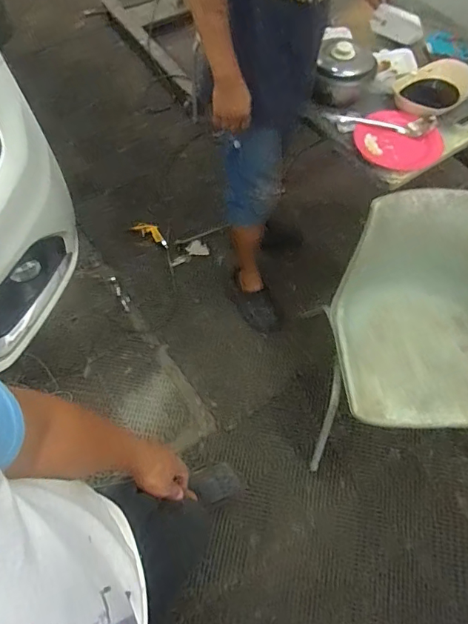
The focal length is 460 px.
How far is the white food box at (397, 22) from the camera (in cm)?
147.8
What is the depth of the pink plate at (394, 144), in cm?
130.4
